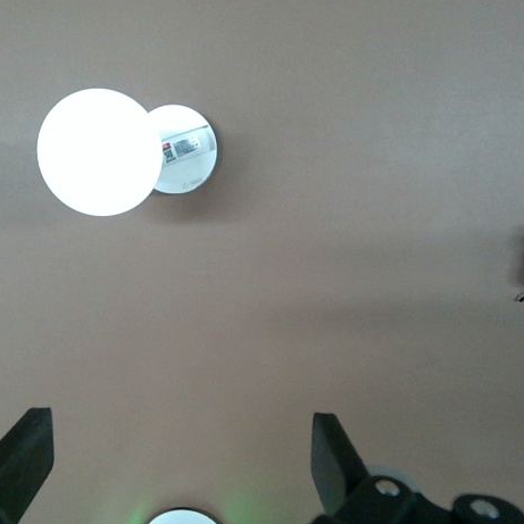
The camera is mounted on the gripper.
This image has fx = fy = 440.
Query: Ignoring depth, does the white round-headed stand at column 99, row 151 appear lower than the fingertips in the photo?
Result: No.
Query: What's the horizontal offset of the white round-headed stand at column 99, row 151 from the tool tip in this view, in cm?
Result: Left: 9.5 cm.
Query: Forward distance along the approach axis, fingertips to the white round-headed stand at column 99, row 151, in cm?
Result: 26.6 cm.
